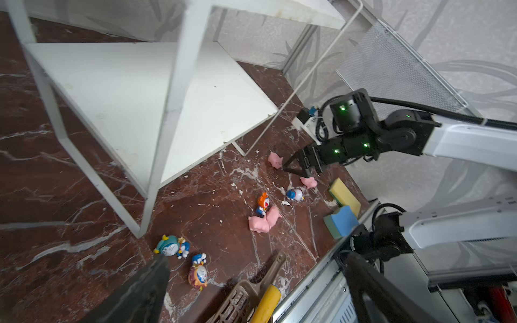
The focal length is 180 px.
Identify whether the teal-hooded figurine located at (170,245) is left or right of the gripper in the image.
left
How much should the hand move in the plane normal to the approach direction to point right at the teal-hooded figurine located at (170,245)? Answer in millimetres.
left 134; down 151
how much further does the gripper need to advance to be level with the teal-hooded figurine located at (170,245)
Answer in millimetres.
138
